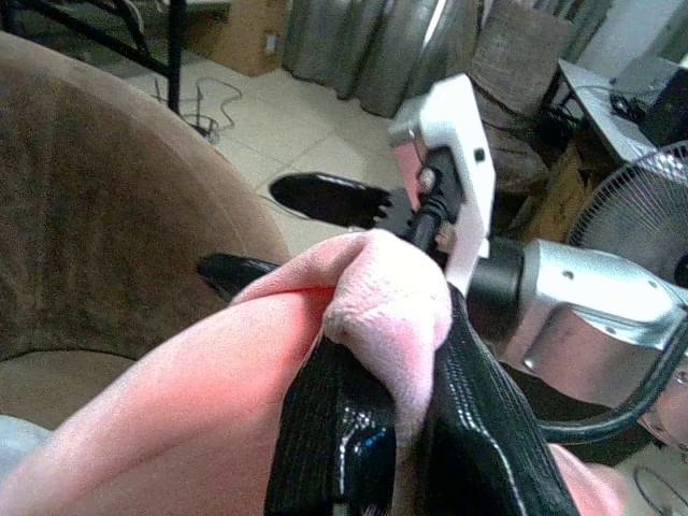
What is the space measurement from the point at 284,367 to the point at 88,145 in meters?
0.516

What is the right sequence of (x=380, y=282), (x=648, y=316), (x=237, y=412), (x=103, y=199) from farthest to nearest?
(x=103, y=199) → (x=648, y=316) → (x=237, y=412) → (x=380, y=282)

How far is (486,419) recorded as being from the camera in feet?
0.191

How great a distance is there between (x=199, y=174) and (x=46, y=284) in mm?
221

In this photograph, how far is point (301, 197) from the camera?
23.6 centimetres

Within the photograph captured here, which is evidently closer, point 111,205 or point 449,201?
point 449,201

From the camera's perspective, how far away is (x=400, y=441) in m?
0.063

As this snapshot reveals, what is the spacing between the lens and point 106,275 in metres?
0.525

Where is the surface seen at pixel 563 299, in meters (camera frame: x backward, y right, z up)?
(-0.187, 0.092, -0.018)

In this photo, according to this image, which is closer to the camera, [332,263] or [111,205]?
[332,263]

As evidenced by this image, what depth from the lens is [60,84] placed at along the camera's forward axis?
506 mm

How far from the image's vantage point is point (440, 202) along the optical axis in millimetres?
153

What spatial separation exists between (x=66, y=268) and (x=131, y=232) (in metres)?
0.091

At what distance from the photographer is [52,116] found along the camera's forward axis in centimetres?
49.1

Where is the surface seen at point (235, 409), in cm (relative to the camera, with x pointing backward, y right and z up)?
(-9.3, -2.3, -3.2)

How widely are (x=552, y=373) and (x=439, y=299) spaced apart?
0.166 m

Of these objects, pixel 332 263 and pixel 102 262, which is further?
pixel 102 262

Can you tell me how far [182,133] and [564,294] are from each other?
0.499m

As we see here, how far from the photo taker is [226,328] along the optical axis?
10.6 centimetres

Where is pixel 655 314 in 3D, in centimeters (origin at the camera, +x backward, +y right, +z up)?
(-18.5, 12.9, -2.4)

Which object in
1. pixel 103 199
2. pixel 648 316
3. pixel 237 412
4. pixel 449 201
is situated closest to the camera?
pixel 237 412

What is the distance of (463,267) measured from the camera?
183mm
